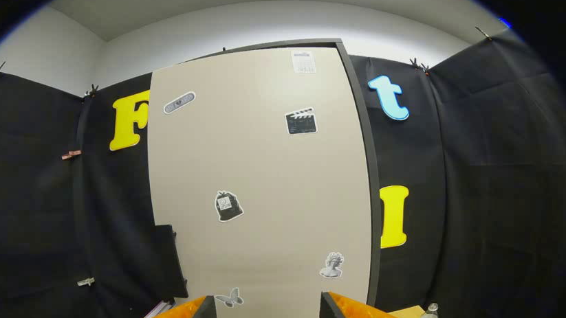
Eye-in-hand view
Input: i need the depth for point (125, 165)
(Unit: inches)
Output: 31.7 in
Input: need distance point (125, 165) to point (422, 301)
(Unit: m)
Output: 1.667 m
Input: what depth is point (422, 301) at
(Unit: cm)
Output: 79.2 cm
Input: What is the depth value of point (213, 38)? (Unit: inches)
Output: 37.6 in
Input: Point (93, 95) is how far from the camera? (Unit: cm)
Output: 87.2 cm
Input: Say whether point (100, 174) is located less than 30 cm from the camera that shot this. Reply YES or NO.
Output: NO
